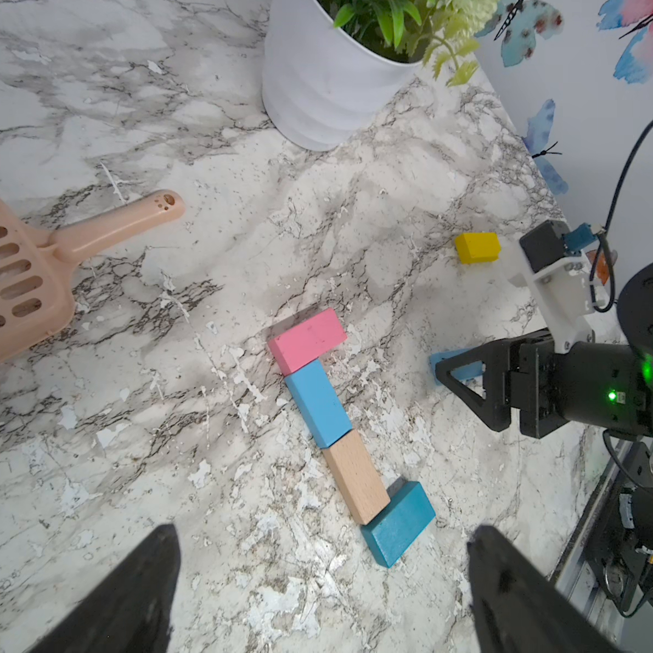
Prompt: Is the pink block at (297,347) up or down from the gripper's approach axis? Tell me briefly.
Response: Move down.

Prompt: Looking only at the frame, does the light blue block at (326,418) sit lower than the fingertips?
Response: No.

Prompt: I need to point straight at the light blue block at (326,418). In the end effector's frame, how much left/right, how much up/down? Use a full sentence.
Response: The gripper should go 0.3 cm to the right and 9.4 cm down.

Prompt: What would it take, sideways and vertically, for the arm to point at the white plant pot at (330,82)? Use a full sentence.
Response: Before approaching the white plant pot at (330,82), the arm must first move 0.6 cm to the right and 11.9 cm up.

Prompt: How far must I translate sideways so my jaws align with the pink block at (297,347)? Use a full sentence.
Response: The left/right gap between the gripper fingers and the pink block at (297,347) measures 1.9 cm to the left.

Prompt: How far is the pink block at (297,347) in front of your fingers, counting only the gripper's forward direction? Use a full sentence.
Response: Counting only the direction the gripper points, the pink block at (297,347) is ahead of the jaw tips by 18.6 cm.

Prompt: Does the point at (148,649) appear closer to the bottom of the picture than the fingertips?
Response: Yes.

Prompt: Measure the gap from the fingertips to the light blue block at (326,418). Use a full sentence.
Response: The distance from the fingertips to the light blue block at (326,418) is 18.5 cm.

